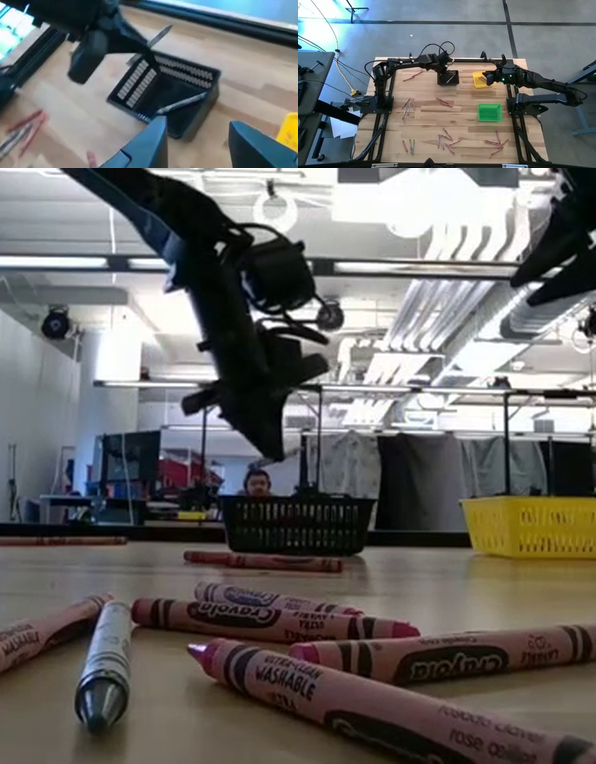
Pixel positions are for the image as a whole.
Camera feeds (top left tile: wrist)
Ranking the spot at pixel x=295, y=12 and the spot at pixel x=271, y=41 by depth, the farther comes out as the spot at pixel x=295, y=12.
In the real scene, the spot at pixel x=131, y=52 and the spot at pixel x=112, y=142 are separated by 16.4 cm, point to point.
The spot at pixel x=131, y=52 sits 38.5 cm from the camera.
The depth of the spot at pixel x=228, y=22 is 47.3 cm.
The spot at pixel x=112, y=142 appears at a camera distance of 46.3 cm.
